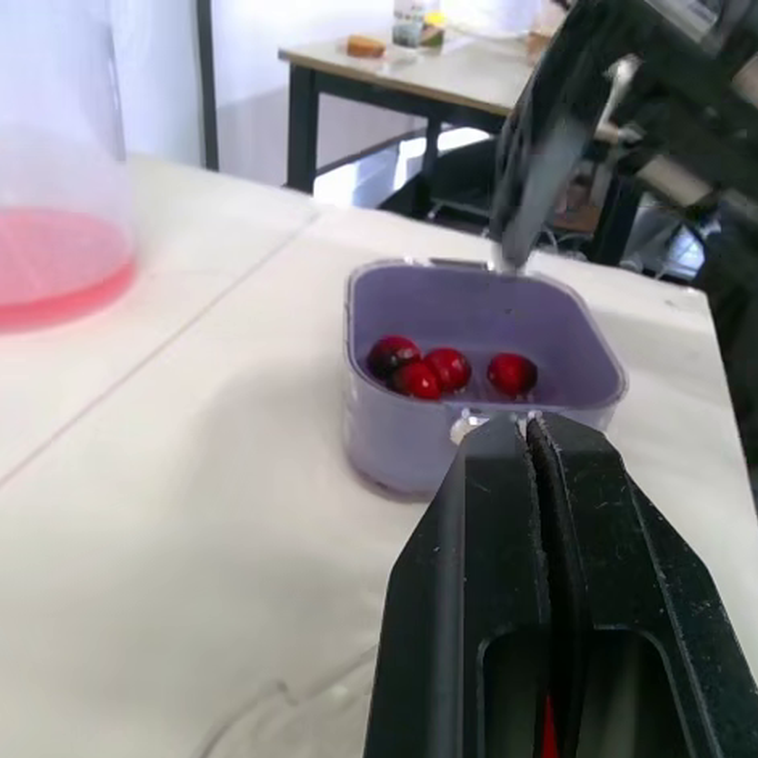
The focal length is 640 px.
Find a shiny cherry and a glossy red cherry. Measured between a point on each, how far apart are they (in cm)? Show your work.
Shiny cherry: pixel (393, 353), depth ≈ 38.5 cm
Glossy red cherry: pixel (512, 370), depth ≈ 40.1 cm
Gap in the image plane ≈ 7.4 cm
Depth gap = 40.1 - 38.5 = 1.6 cm
Distance = √(gap in the image plane² + depth gap²) = √(7.4² + 1.6²) = 7.6 cm
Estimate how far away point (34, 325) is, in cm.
40.7
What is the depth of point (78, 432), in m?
0.34
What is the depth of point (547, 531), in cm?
6.8
